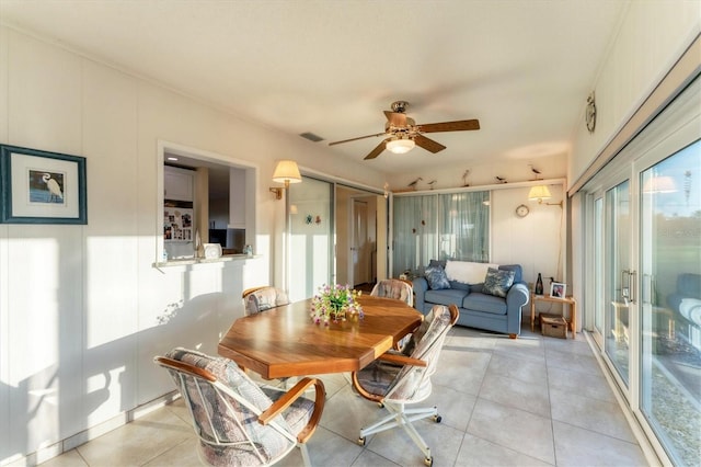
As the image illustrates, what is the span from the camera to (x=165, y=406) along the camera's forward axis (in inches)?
96.6

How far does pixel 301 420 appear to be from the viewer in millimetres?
1524

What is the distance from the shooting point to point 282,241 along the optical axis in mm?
3389

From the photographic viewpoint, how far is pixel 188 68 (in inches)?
86.8

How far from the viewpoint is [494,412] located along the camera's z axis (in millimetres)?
2303

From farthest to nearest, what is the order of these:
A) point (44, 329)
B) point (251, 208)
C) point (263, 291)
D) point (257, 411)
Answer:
point (251, 208) → point (263, 291) → point (44, 329) → point (257, 411)

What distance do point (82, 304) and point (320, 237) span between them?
2.64 meters

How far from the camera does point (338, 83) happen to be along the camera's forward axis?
7.92 feet

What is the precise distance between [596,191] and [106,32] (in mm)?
4887

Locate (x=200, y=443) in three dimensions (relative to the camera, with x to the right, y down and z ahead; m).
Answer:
(-0.71, 0.99, 1.38)

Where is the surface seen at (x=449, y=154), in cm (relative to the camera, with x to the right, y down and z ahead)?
(155, -124, 456)

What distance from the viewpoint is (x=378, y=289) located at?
3.24 meters

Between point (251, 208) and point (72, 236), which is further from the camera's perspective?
point (251, 208)

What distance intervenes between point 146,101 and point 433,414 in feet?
10.8

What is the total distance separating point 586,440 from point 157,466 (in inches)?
111

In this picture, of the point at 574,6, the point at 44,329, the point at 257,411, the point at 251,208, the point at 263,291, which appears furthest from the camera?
the point at 251,208

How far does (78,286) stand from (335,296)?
178 centimetres

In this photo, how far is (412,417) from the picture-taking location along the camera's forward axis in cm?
213

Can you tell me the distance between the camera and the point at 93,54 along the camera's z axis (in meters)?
2.03

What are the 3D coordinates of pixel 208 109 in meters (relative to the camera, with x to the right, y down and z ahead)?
(-1.35, -1.18, 2.77)

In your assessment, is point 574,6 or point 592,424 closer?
point 574,6

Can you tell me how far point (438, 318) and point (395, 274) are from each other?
4182mm

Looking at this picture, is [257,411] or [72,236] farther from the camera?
[72,236]
